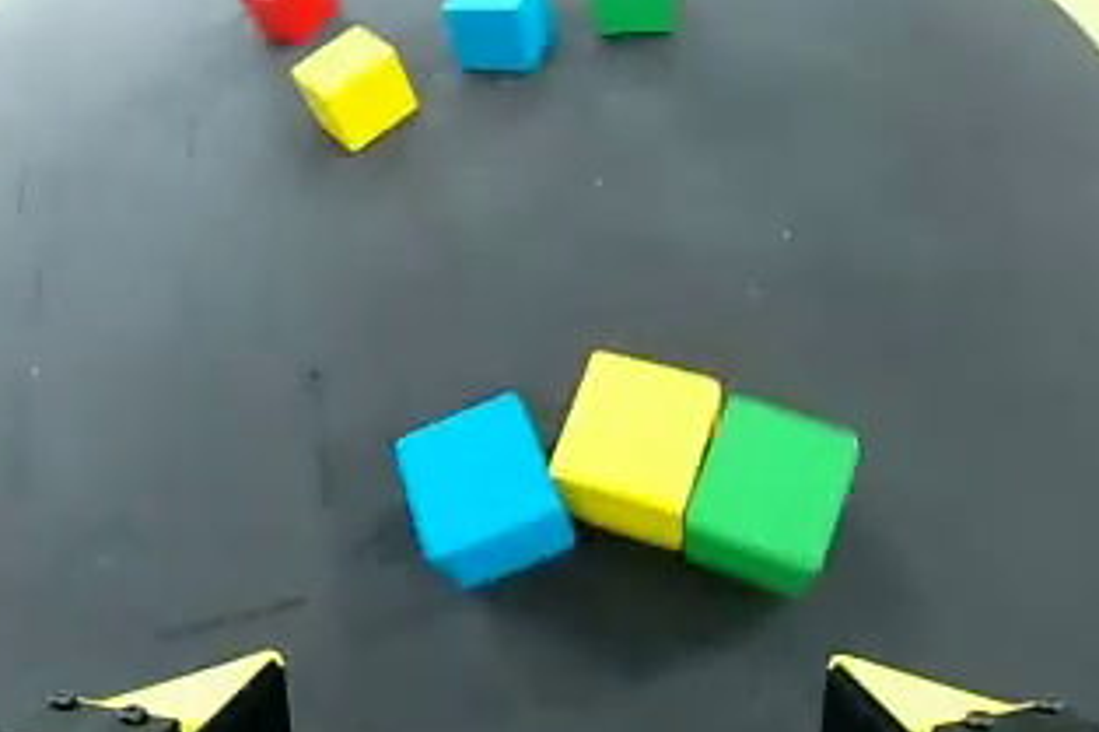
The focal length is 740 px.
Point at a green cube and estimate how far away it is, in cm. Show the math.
Location: (771, 492)
Edges: (701, 474), (838, 520)
Apparent size = √((838 − 701)² + (520 − 474)²) = 145 px
Actual size ≈ 3.0 cm
Distance from the camera = focal length × actual size ÷ apparent size = 740 × 3.0 ÷ 145 = 15.3 cm
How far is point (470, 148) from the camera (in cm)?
24.5
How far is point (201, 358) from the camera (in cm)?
22.6
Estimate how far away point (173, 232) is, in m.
0.258
